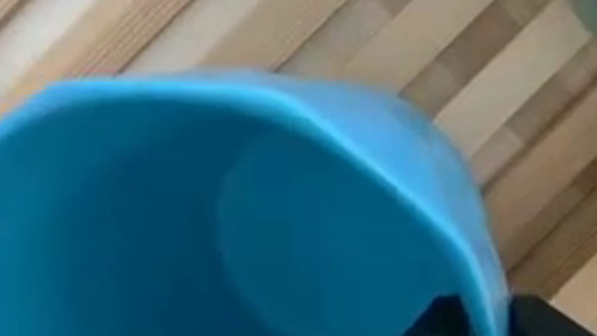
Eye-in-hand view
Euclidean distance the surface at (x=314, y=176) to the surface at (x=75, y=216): 2 inches
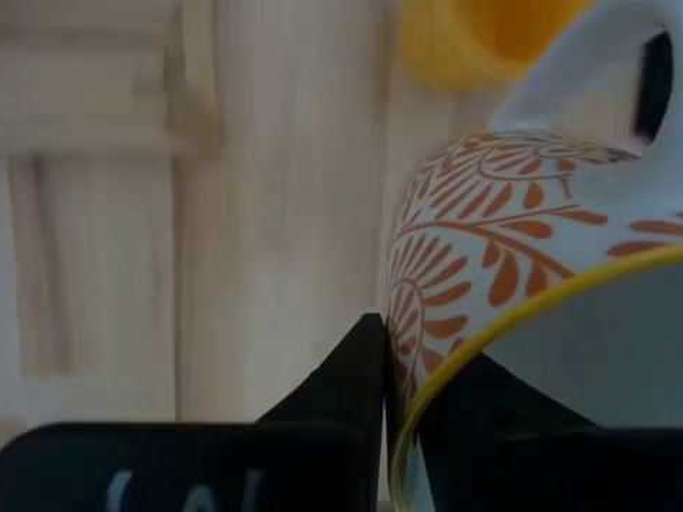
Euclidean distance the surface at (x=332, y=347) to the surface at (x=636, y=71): 12 inches
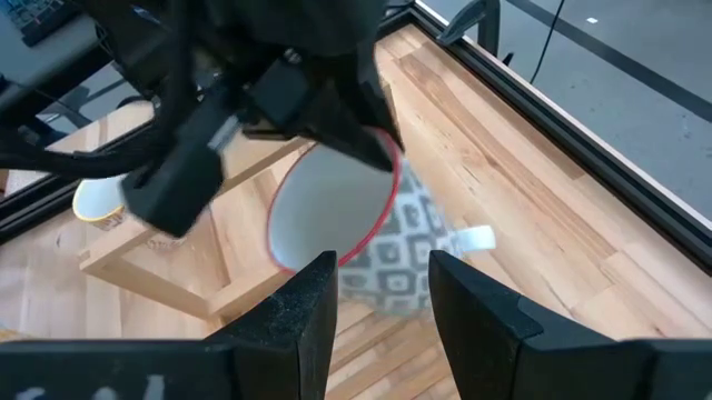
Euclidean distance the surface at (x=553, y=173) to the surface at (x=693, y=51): 63 inches
